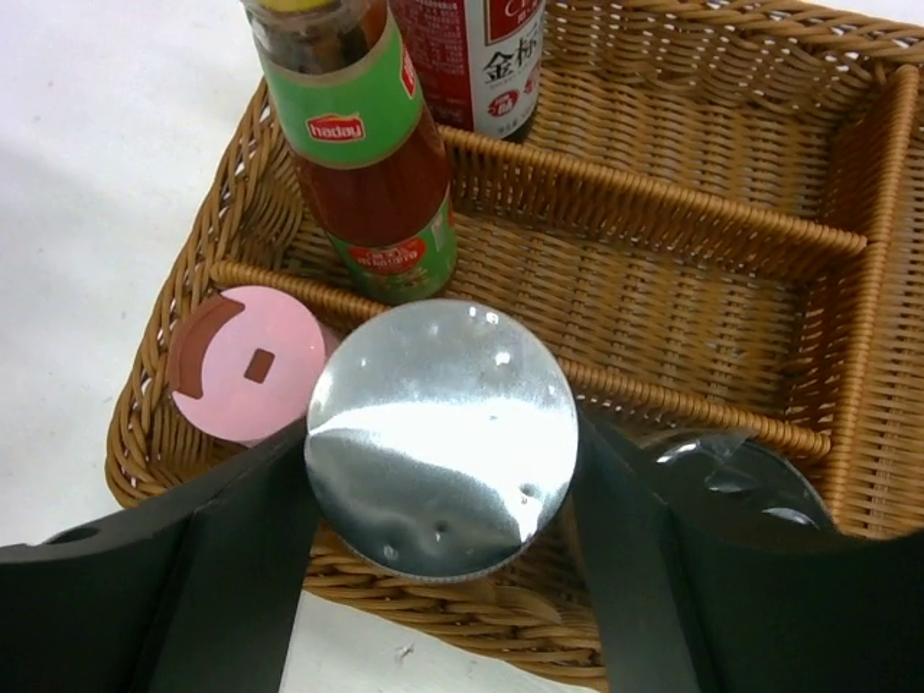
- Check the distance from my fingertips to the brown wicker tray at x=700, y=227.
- about 16.2 cm
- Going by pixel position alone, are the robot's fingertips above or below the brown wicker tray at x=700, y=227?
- below
